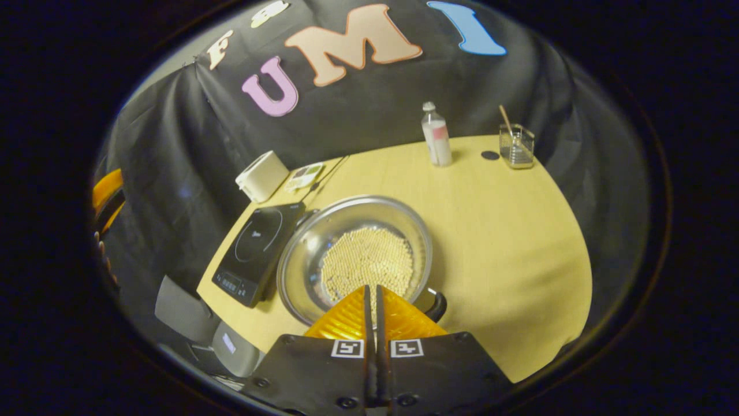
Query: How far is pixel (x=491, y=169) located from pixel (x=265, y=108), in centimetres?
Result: 87.0 centimetres
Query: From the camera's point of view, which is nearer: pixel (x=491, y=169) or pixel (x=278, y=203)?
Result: Pixel (x=491, y=169)
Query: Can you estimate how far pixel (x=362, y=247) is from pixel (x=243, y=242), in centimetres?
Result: 33.7 centimetres
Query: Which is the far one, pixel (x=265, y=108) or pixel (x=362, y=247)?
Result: Pixel (x=265, y=108)
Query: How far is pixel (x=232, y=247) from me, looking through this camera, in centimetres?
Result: 42.1 centimetres
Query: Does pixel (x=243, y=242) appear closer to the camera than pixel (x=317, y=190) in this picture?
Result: Yes
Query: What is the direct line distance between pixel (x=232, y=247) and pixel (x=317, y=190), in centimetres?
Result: 34.9 centimetres
